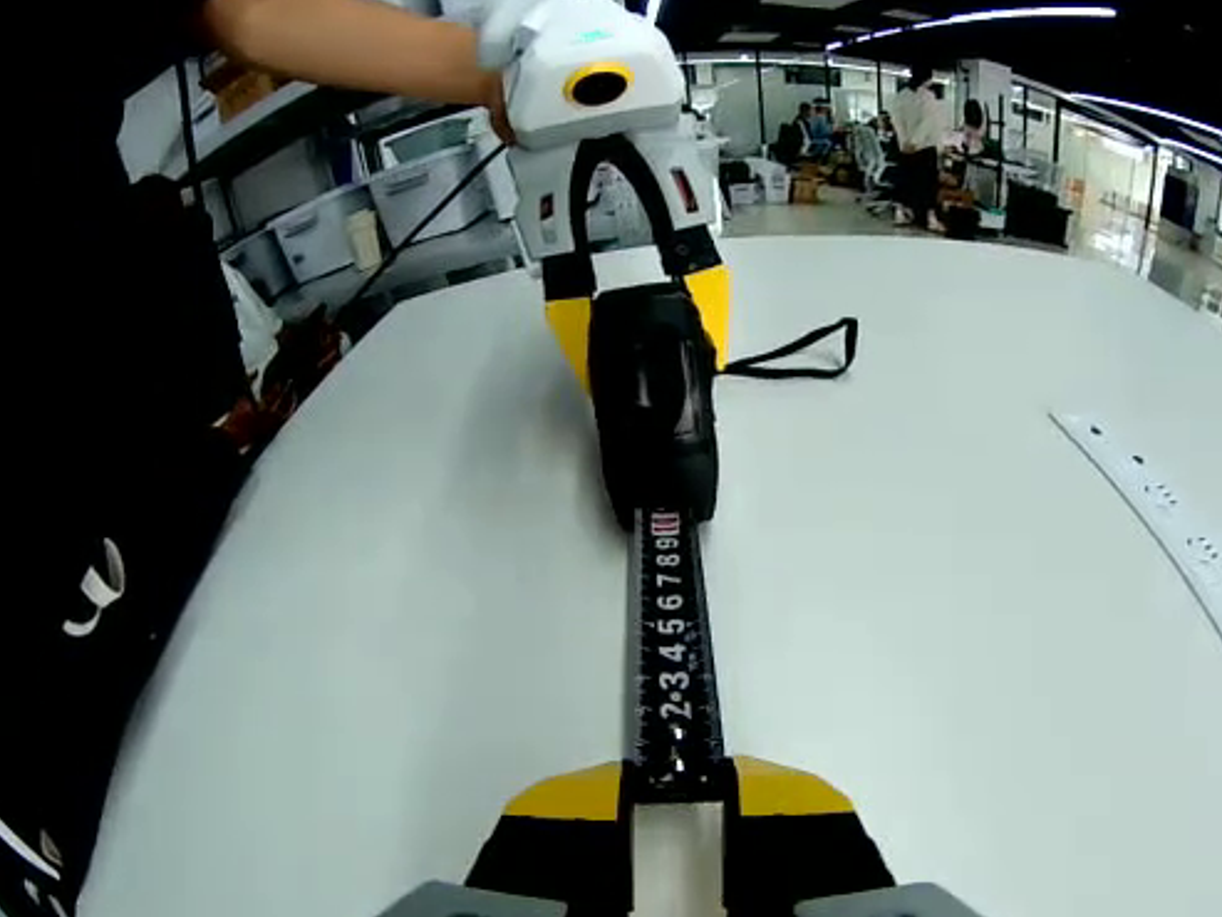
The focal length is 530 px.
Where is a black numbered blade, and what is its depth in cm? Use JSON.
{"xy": [677, 727], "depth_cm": 13.0}
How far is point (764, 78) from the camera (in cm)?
424.2
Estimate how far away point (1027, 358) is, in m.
0.318
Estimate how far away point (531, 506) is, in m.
0.236
